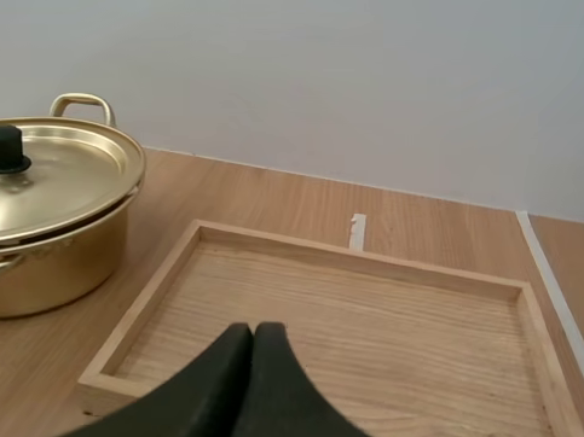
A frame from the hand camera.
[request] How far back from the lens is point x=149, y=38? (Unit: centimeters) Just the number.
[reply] 45.4
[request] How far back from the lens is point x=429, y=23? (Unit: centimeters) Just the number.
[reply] 39.8
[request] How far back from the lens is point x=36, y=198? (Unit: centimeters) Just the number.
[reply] 28.6
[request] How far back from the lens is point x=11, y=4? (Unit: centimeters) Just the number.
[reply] 46.2
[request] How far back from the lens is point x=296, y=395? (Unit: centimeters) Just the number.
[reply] 7.9
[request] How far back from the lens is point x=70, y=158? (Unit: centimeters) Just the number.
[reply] 33.3
